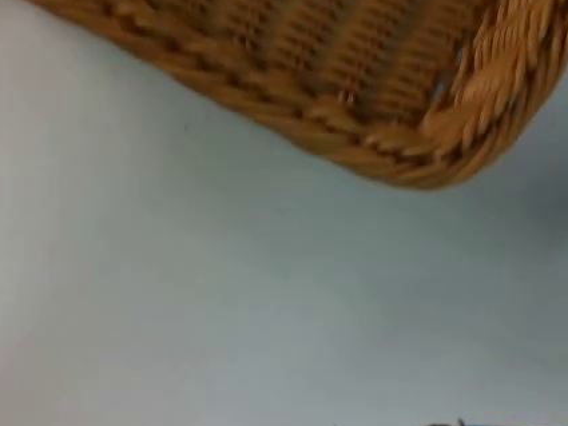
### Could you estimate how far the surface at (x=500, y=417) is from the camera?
Around 11.2in.

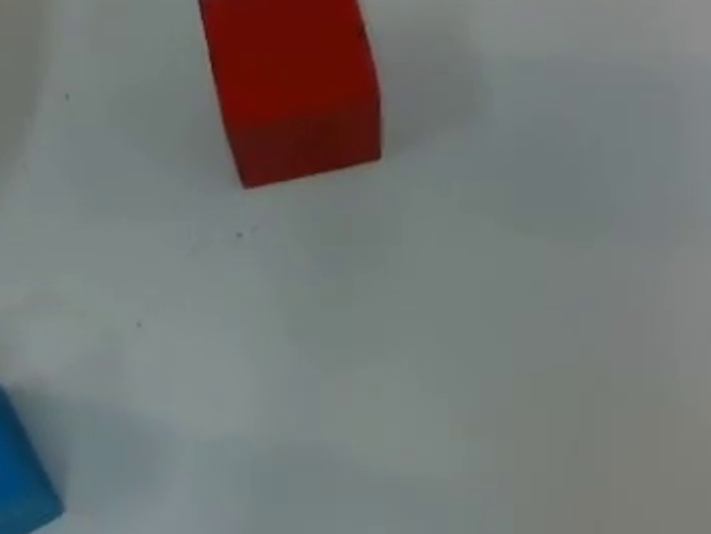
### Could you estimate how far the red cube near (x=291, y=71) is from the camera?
Around 15.0in.

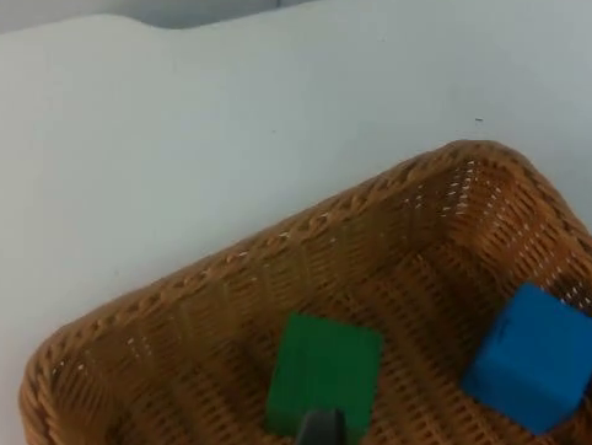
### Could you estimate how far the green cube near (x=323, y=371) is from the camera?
Around 13.9in.

